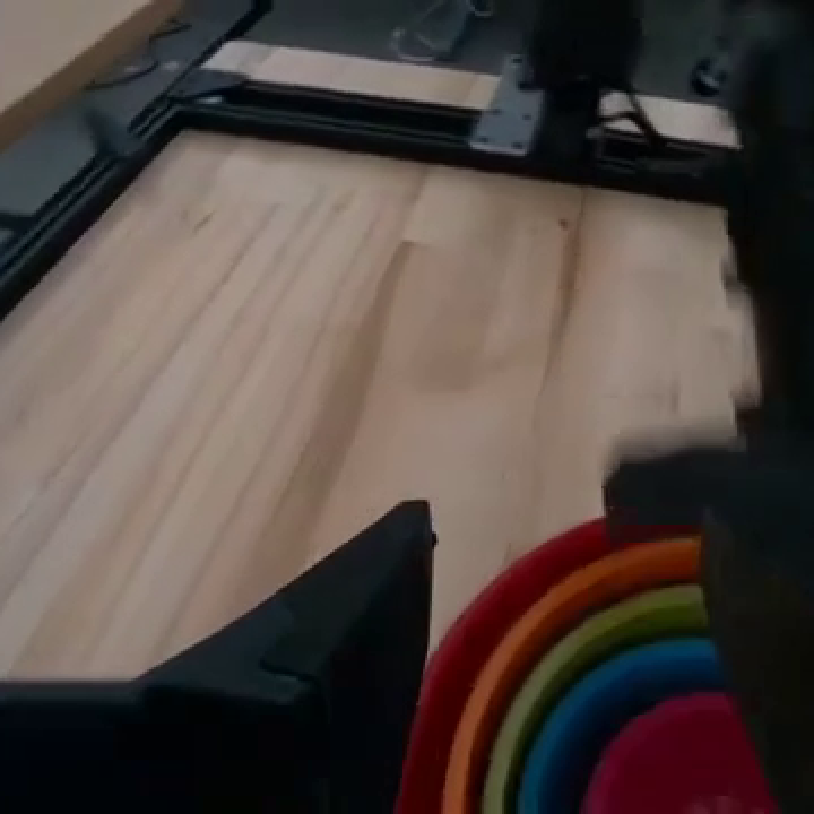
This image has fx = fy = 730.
What left-right shift would put the TCP in line with the blue bowl @ (670, 668)?
Options: left: 5.2 centimeters | right: 5.2 centimeters
right: 5.2 centimeters
How far to go forward till I'm level with the blue bowl @ (670, 668)?
Options: 14.8 centimeters | 6.0 centimeters | 9.4 centimeters
14.8 centimeters
Please tell me how far I should go up or down in the gripper frame to center on the blue bowl @ (670, 668).
Options: down: 14.3 centimeters | up: 14.3 centimeters
down: 14.3 centimeters
